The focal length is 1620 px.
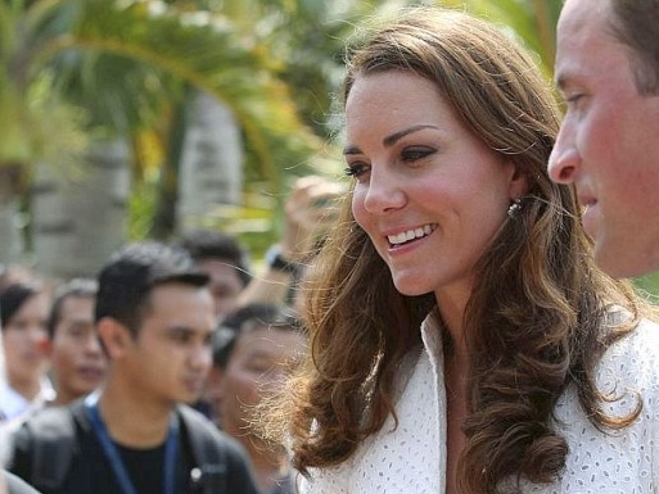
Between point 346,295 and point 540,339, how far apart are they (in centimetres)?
51

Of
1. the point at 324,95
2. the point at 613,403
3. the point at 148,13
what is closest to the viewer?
the point at 613,403

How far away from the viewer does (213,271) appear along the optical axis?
8.58m

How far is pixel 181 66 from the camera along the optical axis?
42.3 ft

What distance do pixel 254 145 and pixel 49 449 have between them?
8.20m

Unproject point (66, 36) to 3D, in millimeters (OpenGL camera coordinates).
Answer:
(-2054, 1642, -12686)

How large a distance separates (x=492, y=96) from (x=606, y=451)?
76cm

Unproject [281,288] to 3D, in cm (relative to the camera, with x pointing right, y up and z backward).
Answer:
(-22, -19, -744)

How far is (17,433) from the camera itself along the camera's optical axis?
5504 mm

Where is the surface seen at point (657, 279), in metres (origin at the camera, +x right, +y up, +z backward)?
(2.46, -0.24, -12.22)

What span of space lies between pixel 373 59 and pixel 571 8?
1.00 metres

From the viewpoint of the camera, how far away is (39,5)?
12.6 meters

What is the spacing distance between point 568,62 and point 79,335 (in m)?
5.62

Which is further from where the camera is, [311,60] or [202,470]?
[311,60]

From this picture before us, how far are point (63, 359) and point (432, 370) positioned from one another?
4552 millimetres

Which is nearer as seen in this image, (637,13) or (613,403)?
(637,13)

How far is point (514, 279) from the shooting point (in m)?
3.26

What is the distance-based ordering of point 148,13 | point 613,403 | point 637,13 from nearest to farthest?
point 637,13
point 613,403
point 148,13

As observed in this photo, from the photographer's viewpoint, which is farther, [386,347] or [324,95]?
[324,95]

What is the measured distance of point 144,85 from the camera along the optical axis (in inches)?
535

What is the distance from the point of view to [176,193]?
725 inches

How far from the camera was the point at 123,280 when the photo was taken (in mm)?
6461

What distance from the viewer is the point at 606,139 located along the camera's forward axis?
2.33 metres
